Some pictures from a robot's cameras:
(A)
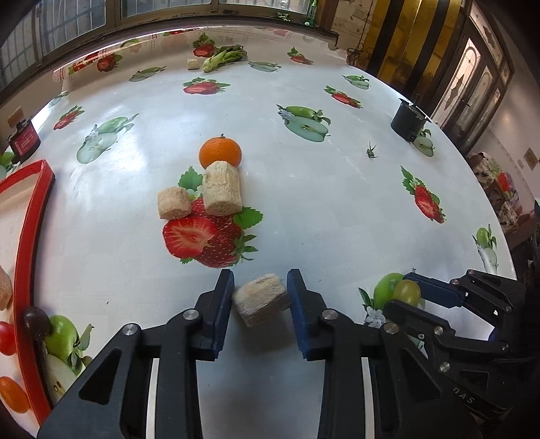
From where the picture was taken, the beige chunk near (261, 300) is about 10 cm away.
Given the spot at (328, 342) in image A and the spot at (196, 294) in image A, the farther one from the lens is the spot at (196, 294) in image A.
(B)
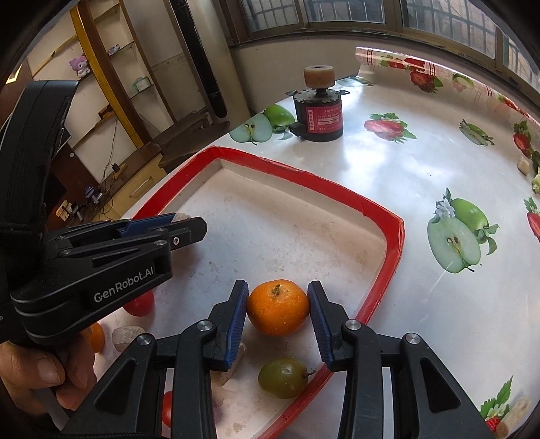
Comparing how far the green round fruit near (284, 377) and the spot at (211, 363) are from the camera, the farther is the green round fruit near (284, 377).
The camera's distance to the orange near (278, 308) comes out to 10 cm.
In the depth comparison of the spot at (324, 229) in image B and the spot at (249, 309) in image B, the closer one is the spot at (249, 309) in image B.
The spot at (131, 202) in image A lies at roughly 15 cm from the camera.
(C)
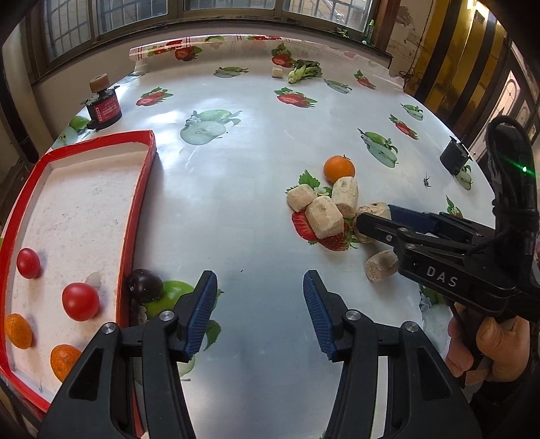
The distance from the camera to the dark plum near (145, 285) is 12 cm.
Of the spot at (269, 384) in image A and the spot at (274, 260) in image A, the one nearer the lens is the spot at (269, 384) in image A.
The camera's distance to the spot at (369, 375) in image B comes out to 5 cm.
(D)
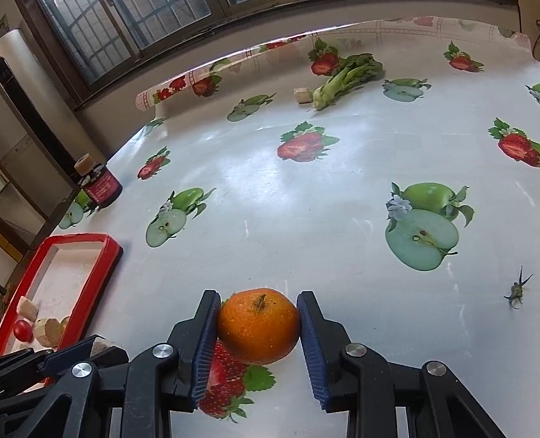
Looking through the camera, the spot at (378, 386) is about 6 cm away.
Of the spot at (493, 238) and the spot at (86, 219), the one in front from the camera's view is the spot at (493, 238).
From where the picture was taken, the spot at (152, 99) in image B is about 130 cm away.
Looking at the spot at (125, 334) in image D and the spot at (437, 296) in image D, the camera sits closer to the spot at (437, 296) in image D.
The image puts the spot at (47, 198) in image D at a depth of 164 cm.
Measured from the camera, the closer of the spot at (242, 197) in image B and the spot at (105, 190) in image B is the spot at (242, 197) in image B.
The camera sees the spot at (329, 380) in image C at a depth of 12 cm.
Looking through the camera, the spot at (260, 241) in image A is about 15 cm away.
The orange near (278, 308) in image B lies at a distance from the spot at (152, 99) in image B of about 201 cm.
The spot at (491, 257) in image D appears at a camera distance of 15 cm.
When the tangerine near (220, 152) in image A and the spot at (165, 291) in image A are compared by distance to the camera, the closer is the spot at (165, 291) in image A.
